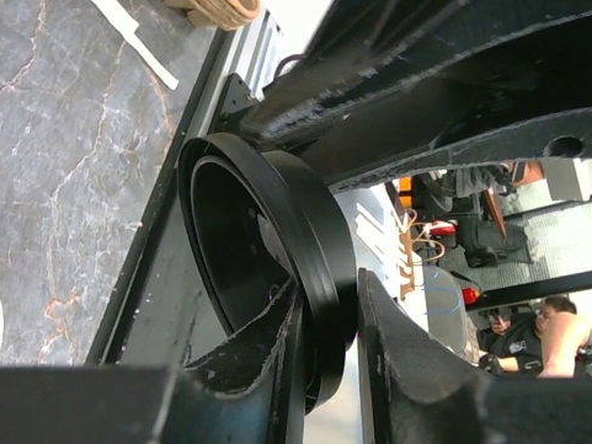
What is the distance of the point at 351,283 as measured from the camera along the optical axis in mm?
123

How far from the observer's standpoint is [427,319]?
1427 millimetres

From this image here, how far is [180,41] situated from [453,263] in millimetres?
3829

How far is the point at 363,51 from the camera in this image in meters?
0.12

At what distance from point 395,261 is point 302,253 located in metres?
0.92

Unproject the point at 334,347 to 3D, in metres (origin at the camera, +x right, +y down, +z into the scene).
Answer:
(0.010, 0.031, 0.118)

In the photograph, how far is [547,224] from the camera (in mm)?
4161

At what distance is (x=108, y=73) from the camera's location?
446mm

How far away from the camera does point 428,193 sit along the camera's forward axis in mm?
1862

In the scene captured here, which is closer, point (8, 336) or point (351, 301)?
point (351, 301)

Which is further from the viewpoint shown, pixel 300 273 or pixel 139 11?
pixel 139 11

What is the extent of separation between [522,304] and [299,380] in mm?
4291

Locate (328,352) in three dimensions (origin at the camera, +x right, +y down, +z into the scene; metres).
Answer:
(0.008, 0.032, 0.117)

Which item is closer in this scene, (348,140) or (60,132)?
(348,140)

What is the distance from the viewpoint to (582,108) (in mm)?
113

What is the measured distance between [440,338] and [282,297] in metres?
1.43

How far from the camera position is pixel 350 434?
659 mm

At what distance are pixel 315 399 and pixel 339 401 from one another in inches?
22.45

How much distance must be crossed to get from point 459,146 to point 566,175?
1025 millimetres

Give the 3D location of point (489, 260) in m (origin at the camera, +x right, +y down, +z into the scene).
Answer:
(1.689, 0.334, 4.085)

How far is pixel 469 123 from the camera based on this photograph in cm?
12.9

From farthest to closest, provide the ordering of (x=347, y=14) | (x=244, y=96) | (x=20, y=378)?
(x=244, y=96)
(x=347, y=14)
(x=20, y=378)

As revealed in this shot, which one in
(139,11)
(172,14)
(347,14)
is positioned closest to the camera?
(347,14)
